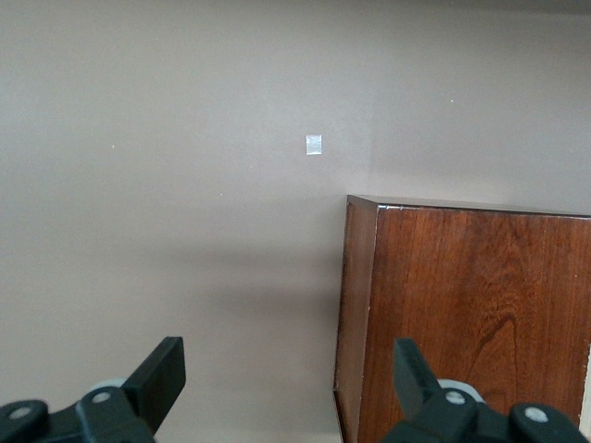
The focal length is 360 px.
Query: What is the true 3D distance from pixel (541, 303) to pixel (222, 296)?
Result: approx. 44.4 centimetres
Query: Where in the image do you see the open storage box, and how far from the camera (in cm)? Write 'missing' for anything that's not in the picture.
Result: missing
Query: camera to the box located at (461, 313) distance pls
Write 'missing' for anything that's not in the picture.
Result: approx. 38.5 centimetres
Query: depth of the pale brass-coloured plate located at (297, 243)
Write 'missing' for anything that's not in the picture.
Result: missing
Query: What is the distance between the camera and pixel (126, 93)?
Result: approx. 54.9 centimetres
